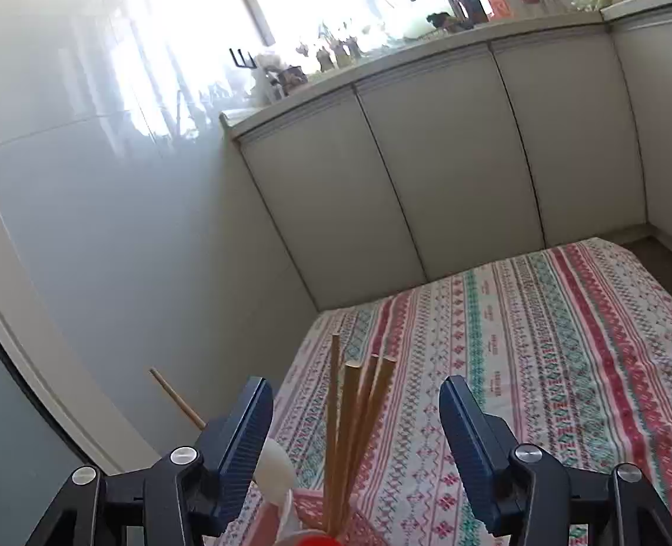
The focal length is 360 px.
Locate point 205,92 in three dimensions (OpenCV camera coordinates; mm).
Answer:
(-410, -563, 972)

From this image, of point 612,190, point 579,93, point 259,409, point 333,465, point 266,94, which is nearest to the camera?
point 259,409

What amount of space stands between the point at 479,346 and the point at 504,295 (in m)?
0.120

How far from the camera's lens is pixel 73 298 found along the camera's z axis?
0.473m

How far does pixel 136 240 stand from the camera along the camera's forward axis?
0.638 m

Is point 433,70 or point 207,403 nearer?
point 207,403

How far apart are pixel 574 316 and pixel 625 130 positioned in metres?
0.822

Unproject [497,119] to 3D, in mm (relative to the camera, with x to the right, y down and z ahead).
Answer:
(442, -436, 871)

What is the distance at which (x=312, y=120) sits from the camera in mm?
994

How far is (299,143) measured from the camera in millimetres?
1036

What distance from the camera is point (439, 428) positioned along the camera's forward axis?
36.2 cm

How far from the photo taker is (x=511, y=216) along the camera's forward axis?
98.8cm

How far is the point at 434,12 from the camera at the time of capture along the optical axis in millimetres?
1074

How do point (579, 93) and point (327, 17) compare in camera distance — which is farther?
point (327, 17)

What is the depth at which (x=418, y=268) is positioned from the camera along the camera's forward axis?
44.78 inches

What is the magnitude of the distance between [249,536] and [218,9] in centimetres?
164.8

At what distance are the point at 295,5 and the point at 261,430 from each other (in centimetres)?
187.4

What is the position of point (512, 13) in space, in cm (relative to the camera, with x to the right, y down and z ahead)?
(72.0, -111.8, 110.2)

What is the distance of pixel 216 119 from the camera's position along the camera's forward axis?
100.4 centimetres

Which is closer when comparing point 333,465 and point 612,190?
point 333,465

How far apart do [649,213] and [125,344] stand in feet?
4.760

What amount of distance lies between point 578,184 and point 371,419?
3.433 ft

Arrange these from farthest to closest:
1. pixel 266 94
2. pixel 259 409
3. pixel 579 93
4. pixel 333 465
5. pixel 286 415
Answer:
pixel 266 94 > pixel 579 93 > pixel 286 415 > pixel 333 465 > pixel 259 409
